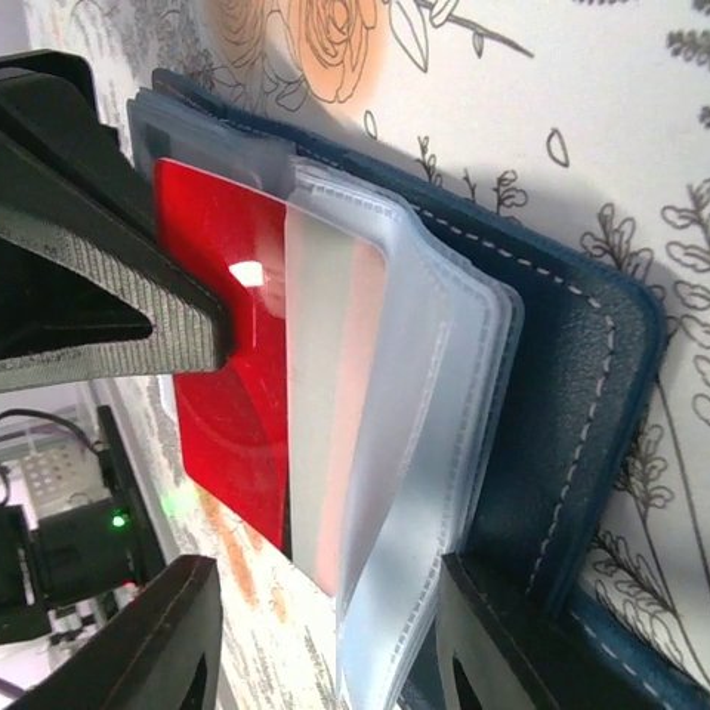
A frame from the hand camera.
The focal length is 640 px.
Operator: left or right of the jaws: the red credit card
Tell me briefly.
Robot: Left, judging by the image.
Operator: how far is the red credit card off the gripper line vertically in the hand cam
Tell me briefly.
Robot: 45mm up.
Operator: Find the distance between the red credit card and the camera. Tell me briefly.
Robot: It's roughly 117mm from the lens.
